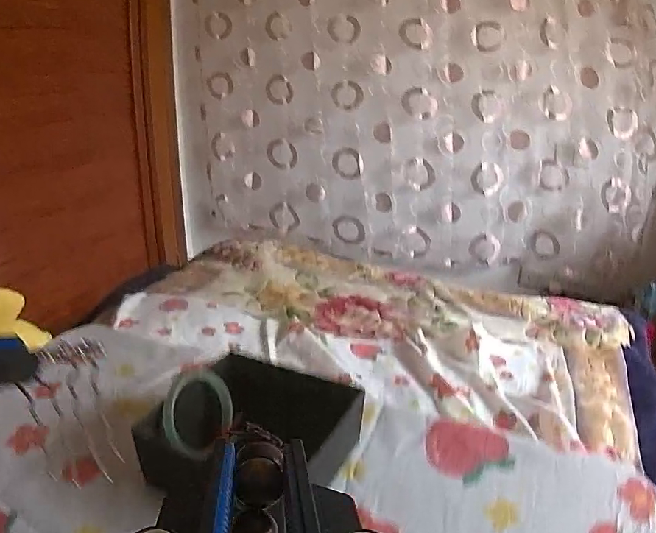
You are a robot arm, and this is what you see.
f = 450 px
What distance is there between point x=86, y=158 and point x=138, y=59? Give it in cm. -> 37.3 cm
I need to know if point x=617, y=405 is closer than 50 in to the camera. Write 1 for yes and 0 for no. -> 1
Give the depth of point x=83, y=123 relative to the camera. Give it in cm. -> 104.3 cm
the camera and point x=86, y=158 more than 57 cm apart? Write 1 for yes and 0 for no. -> 1
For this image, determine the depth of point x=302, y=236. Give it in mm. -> 2288 mm
